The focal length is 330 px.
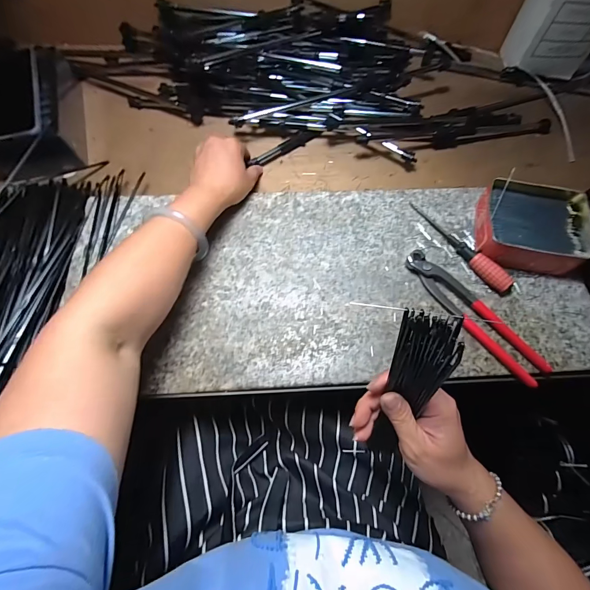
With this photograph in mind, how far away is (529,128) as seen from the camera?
49.6 cm

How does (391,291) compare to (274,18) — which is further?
(274,18)

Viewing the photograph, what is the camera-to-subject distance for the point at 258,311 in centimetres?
40.2

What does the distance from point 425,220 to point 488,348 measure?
0.181 meters

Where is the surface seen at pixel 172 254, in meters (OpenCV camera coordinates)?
(-0.114, -0.040, 0.334)

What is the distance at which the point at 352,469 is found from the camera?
0.457m

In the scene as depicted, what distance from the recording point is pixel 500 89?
53.3 cm

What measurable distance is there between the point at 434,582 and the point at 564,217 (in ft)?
1.384

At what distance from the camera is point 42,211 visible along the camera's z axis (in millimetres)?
465

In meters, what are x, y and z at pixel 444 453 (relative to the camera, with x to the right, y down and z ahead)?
(0.121, 0.127, 0.260)

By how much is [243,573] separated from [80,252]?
1.309ft

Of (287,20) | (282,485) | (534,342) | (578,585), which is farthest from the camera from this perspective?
(287,20)

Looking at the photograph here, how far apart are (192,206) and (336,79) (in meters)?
0.309

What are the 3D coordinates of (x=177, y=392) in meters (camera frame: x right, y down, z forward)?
(-0.123, 0.104, 0.379)

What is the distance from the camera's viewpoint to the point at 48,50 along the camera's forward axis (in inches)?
20.33

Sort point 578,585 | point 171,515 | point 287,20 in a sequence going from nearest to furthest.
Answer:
point 578,585, point 171,515, point 287,20

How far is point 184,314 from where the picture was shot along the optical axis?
40.8 centimetres

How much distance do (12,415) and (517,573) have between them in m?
0.392

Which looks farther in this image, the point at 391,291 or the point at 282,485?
the point at 282,485

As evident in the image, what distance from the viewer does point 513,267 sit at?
1.306ft

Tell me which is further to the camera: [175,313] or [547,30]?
[547,30]

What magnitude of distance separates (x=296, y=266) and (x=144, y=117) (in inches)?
14.55

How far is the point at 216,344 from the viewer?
1.292ft
